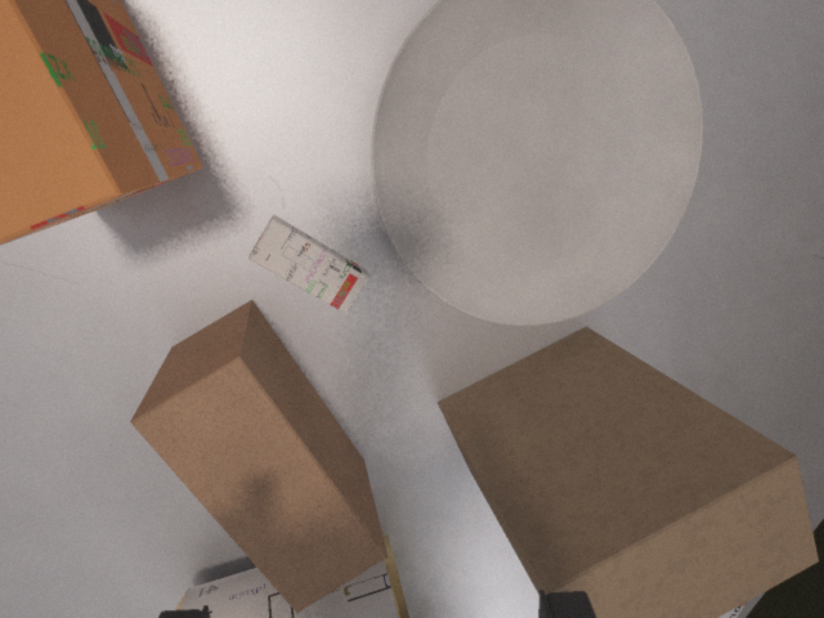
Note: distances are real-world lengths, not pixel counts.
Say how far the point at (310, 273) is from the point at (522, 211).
roughly 4.4 inches

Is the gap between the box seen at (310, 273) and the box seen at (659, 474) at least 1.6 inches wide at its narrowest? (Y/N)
Y

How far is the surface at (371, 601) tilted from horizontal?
roughly 51 degrees

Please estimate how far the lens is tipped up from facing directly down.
roughly 20 degrees

